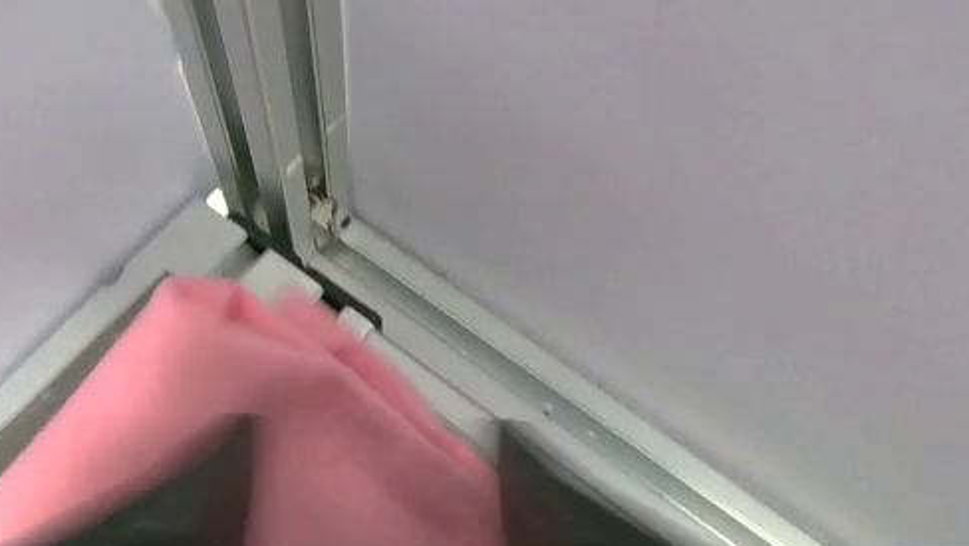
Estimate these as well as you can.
<question>Should the TCP slide left or right to align with the metal rails located at 273,94?
A. left
B. right</question>
<answer>A</answer>
<question>Could you estimate how far the metal rails located at 273,94 is from the camera?
A. 12 centimeters
B. 20 centimeters</question>
<answer>B</answer>
